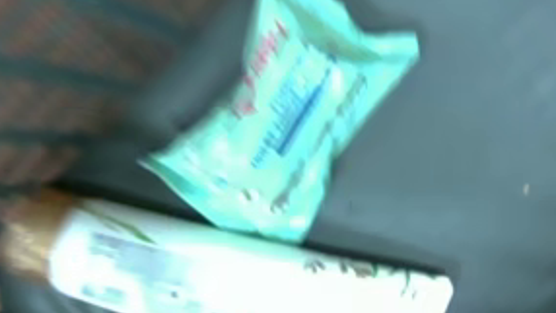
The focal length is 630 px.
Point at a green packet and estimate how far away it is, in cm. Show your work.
Location: (245, 166)
Opposite edges: (212, 223), (341, 5)
Size in the image = √((341 - 212)² + (223 - 5)²) = 253 px
Actual size ≈ 12.1 cm
Distance = focal length × actual size / size in the image = 630 × 12.1 / 253 = 30.1 cm
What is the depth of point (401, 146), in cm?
32.1
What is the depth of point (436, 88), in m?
0.314
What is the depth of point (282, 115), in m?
0.281
